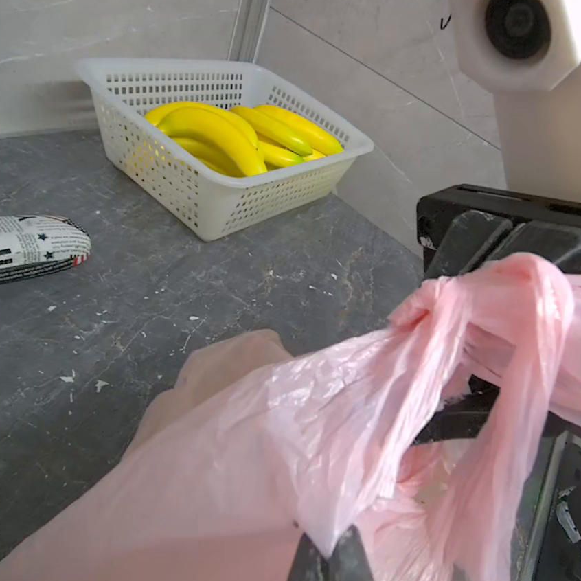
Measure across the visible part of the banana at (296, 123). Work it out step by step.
Physical span ≈ 12.2 cm
Endpoints: (268, 104), (339, 152)
Span in pixels = √((339 − 268)² + (152 − 104)²) = 86 px
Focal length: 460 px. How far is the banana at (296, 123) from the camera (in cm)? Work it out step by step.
Distance from the camera = focal length × physical span / span in pixels = 460 × 12.2 / 86 = 65.3 cm
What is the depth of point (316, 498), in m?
0.08
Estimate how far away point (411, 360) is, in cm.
10.9
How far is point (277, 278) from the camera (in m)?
0.56
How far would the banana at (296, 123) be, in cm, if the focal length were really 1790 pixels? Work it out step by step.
Distance from the camera = focal length × physical span / span in pixels = 1790 × 12.2 / 86 = 253.9 cm
